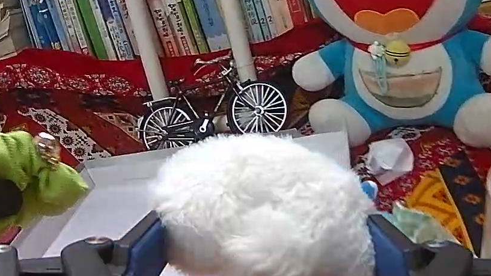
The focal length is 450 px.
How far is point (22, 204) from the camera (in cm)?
20.3
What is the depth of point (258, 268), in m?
0.12
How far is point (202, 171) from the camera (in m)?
0.14
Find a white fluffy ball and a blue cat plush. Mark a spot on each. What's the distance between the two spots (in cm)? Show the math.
White fluffy ball: pixel (265, 222), depth ≈ 12.7 cm
Blue cat plush: pixel (398, 17), depth ≈ 35.9 cm
Gap in the image plane ≈ 15.6 cm
Depth gap = 35.9 - 12.7 = 23.2 cm
Distance = sqrt(gap in the image plane^2 + depth gap^2) = sqrt(15.6^2 + 23.2^2) = 28.0 cm
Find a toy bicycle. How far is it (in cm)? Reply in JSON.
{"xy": [211, 110], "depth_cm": 51.9}
